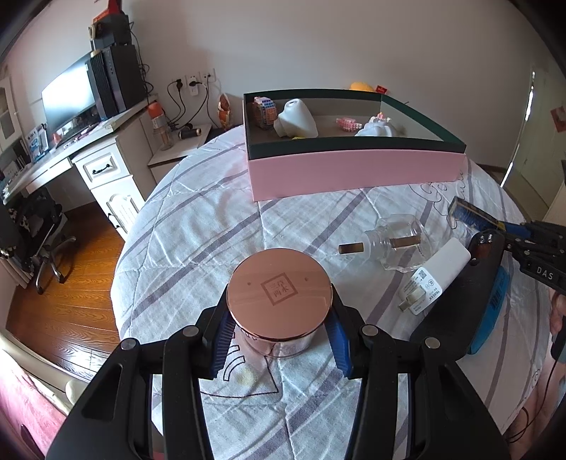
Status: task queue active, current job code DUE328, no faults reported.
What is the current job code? DUE328
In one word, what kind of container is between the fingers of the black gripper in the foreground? Jar
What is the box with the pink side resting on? It is resting on the white quilted cover with grey stripes.
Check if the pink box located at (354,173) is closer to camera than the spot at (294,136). Yes.
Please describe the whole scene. A robot gripper is working in a room with a wooden floor and a white desk with a monitor. Ahead of it is a pink and dark green box with several small items inside, and other loose items lie to the right. Part of another black gripper is visible at the right edge.
